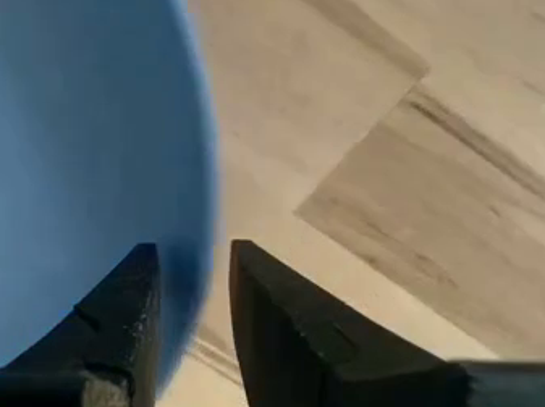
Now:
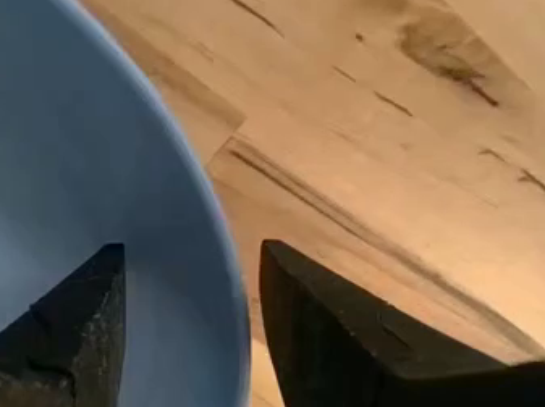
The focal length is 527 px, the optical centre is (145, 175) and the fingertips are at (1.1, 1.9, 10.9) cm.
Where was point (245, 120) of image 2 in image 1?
[429, 70]
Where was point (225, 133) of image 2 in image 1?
[407, 83]
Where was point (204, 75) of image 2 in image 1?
[391, 24]
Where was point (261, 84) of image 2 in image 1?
[450, 33]
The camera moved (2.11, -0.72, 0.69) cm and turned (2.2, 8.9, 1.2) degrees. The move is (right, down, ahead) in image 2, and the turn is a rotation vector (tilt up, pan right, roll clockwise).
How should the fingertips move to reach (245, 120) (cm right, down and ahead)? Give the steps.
In image 1: (429, 70)
Lens distortion: small
Corrected for the turn = (429, 70) rotated by (-2.2, -8.9, -1.2) degrees = (327, 92)
Parallax in x = 327 − 245 = 82 px
Pixels from centre = 327 − 145 = 182 px
Depth = (focal length × move right − pixels from centre × move ahead) / parallax = (527 × 2.11 − 182 × 0.69) / 82 = (1111.97 − 125.58) / 82 = 986.39 / 82 = 12.0 cm
Right of the camera = (x − centre x) × depth / focal length = (245 − 145) × 12.0 / 527 = 2.3 cm
Down from the camera = (y − centre y) × depth / focal length = (120 − 175) × 12.0 / 527 = -1.3 cm
From the fingertips = (right, down, depth) − fingertips = (2.3, -1.3, 12.0) − (1.1, 1.9, 10.9) = (1.2, -3.2, 1.1) cm
If I closed now, would that point be between the fingertips? no
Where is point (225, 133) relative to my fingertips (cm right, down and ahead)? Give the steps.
In image 1: (407, 83)
Lens distortion: small
Corrected for the turn = (407, 83) rotated by (-2.2, -8.9, -1.2) degrees = (309, 104)
Parallax in x = 309 − 225 = 84 px
Pixels from centre = 309 − 145 = 164 px
Depth = (focal length × move right − pixels from centre × move ahead) / parallax = (527 × 2.11 − 164 × 0.69) / 84 = (1111.97 − 113.16) / 84 = 998.81 / 84 = 11.9 cm
Right of the camera = (x − centre x) × depth / focal length = (225 − 145) × 11.9 / 527 = 1.8 cm
Down from the camera = (y − centre y) × depth / focal length = (133 − 175) × 11.9 / 527 = -0.9 cm
From the fingertips = (right, down, depth) − fingertips = (1.8, -0.9, 11.9) − (1.1, 1.9, 10.9) = (0.7, -2.8, 1.0) cm
If I closed now, would that point be between the fingertips? no
